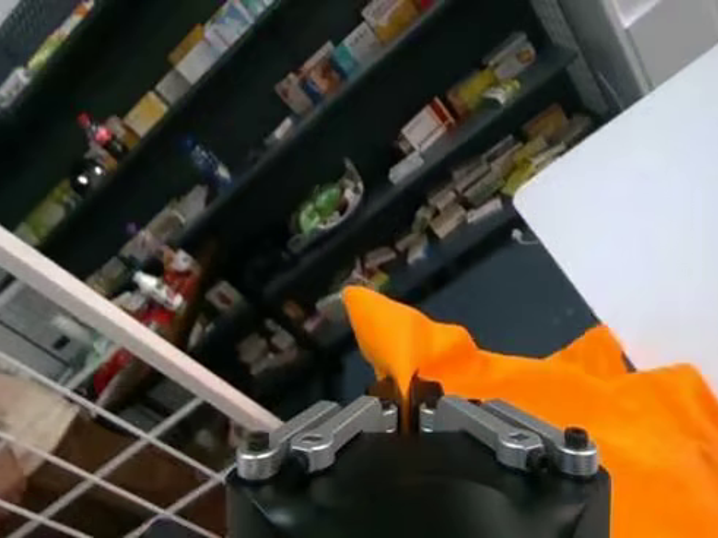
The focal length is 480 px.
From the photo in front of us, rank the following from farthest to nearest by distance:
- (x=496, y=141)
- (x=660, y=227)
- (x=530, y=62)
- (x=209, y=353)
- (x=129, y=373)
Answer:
(x=209, y=353) > (x=496, y=141) > (x=530, y=62) > (x=129, y=373) > (x=660, y=227)

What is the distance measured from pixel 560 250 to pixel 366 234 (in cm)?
158.8

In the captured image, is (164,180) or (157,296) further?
(164,180)

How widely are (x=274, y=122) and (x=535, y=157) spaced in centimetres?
98.1

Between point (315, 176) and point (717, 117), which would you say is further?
point (315, 176)

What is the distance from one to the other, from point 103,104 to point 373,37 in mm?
964

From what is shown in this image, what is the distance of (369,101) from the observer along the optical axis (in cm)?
176.1

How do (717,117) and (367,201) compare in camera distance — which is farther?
(367,201)

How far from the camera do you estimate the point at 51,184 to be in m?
1.847

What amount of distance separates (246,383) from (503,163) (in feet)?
4.941

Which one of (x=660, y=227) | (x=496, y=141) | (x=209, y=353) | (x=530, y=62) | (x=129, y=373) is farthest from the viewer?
(x=209, y=353)

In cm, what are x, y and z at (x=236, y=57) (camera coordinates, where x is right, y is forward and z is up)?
(-41.8, 166.5, 72.0)

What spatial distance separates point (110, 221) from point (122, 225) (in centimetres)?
4.5

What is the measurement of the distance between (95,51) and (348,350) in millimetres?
1419

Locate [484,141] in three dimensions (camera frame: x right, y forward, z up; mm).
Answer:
(489, 1866, 496)

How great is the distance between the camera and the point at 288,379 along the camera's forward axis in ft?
7.024

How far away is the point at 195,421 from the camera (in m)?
2.265

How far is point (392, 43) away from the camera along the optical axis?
146.9cm

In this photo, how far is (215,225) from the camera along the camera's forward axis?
1977mm

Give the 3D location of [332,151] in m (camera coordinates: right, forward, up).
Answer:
(-0.099, 1.852, 0.448)

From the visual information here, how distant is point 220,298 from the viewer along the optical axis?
205.7 centimetres

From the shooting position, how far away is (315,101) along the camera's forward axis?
5.577 ft

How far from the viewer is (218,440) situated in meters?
2.040
